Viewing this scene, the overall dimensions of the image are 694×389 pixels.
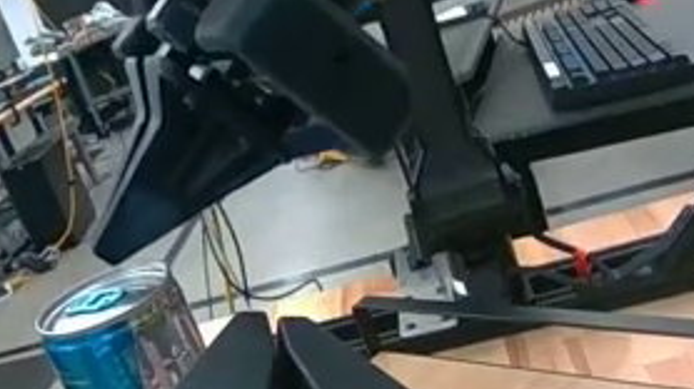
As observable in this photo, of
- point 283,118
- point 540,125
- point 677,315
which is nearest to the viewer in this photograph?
point 283,118

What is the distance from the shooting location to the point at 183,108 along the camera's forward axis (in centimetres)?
27.3

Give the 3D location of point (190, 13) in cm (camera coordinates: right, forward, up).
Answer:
(-5.5, 28.0, 6.4)

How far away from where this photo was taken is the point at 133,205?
28.1 cm

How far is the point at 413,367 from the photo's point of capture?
17.24 inches

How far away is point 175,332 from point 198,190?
5.2cm

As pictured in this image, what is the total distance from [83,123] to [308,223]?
2364mm

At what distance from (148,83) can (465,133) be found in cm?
41.5

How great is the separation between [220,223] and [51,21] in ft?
14.319

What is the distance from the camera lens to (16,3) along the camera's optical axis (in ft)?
16.686

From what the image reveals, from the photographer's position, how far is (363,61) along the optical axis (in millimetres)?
224

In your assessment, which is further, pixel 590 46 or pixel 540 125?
pixel 590 46

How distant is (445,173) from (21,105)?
4455 mm

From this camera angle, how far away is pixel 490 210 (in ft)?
2.217

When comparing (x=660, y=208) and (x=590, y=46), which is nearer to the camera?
(x=660, y=208)

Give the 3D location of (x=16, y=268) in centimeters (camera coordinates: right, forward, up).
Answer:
(-183.5, 425.4, -41.0)

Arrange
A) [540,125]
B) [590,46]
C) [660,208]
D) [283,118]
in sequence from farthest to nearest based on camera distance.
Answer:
[590,46]
[540,125]
[660,208]
[283,118]

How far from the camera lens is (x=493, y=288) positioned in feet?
2.356

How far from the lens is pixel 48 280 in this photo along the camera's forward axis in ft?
12.990

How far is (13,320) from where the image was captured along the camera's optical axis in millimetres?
3568

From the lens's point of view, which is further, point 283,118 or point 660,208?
point 660,208

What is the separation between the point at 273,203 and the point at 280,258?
719mm

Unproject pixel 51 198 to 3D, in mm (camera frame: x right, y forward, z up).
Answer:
(-1628, 4257, -19)
